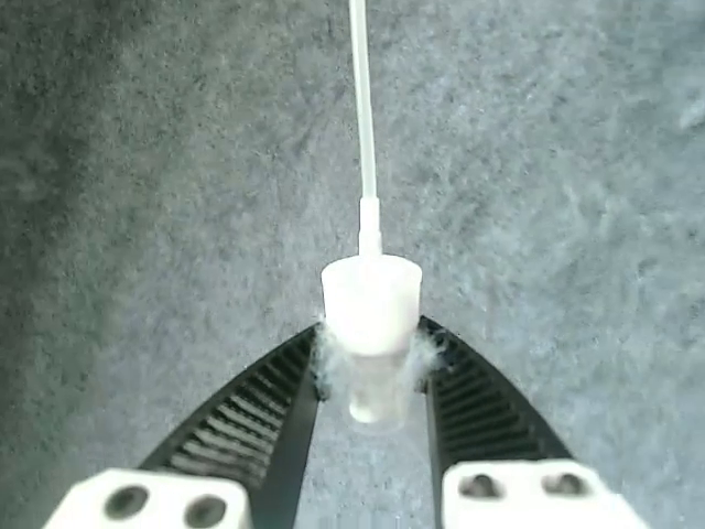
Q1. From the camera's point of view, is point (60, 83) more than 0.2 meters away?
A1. yes

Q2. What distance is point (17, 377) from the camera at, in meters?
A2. 0.332 meters or so.

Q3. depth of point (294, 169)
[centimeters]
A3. The camera is 24.6 centimeters from point (294, 169).

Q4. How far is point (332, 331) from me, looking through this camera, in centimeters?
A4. 12.5 centimeters from the camera.

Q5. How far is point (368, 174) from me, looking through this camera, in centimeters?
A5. About 23.3 centimeters.

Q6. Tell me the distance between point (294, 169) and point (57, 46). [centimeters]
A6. Roughly 14.4 centimeters.

